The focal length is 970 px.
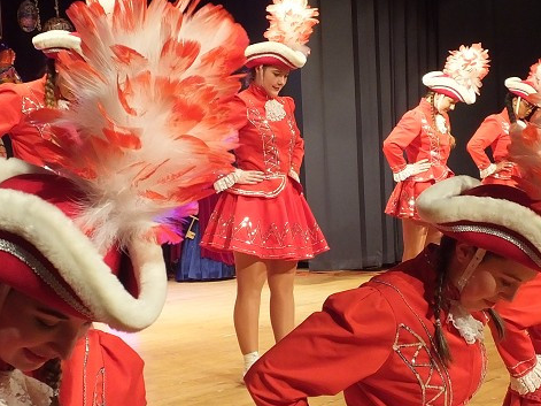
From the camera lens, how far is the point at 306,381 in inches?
72.3

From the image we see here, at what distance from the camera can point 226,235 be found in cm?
422

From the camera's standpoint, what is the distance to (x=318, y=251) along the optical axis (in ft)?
14.4

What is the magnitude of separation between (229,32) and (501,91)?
10.4 meters

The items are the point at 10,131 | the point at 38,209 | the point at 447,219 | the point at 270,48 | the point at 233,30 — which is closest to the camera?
the point at 38,209

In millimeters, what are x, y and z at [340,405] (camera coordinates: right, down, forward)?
(286, 825, 3905)

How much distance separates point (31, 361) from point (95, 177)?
237mm

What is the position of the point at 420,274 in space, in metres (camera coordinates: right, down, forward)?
(0.31, 0.15, 2.00)

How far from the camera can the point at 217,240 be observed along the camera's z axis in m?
4.23

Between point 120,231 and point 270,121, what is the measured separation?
11.0 ft

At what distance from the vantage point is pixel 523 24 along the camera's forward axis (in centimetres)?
1079

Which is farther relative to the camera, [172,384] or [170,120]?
[172,384]

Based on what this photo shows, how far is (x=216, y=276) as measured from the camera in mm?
9792

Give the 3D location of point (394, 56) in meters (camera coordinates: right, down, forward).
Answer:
(1.34, -1.57, 10.64)

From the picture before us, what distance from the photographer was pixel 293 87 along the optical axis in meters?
9.57

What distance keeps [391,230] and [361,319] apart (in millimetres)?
8722

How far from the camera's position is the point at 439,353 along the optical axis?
1931 mm

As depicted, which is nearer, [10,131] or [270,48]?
[10,131]

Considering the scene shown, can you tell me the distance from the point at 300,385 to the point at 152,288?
83 cm

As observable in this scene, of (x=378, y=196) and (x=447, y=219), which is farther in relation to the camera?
(x=378, y=196)

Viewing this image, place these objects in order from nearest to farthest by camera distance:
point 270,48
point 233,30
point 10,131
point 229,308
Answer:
point 233,30 → point 10,131 → point 270,48 → point 229,308

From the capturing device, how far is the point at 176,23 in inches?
44.5

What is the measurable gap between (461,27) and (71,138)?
10.6 m
